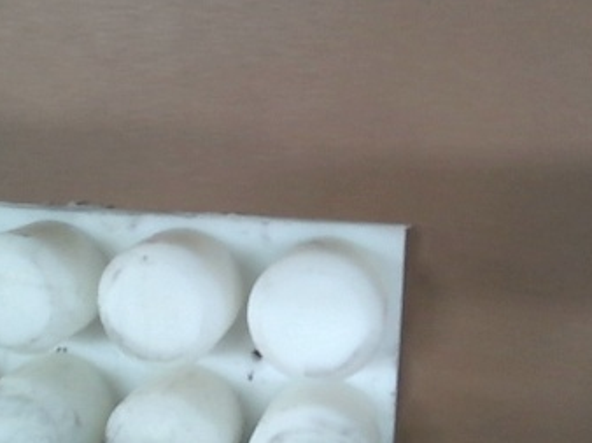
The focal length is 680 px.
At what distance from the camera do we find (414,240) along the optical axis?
14.7cm

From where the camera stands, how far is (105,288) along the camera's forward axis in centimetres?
13.6

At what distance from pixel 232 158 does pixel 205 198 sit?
0.011 meters

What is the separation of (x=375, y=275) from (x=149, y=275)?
0.146 ft

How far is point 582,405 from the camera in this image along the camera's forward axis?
0.145 metres

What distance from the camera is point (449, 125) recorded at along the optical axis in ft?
0.465

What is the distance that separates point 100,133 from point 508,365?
0.104 metres

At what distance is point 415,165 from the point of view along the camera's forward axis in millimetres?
144

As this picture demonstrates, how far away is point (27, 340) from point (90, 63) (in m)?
0.062

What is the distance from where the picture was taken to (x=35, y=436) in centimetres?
14.5

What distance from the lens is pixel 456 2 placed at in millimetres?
138

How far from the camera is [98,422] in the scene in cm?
15.1

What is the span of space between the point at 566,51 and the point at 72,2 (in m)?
0.105

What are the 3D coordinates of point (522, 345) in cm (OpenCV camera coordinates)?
(4.9, 2.7, 14.5)

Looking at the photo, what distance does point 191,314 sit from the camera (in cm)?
13.4

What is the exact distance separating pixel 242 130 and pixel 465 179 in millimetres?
49

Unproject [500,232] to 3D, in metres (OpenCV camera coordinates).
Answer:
(0.043, 0.002, 0.143)

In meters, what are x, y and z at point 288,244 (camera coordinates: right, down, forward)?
(-0.002, 0.005, 0.141)
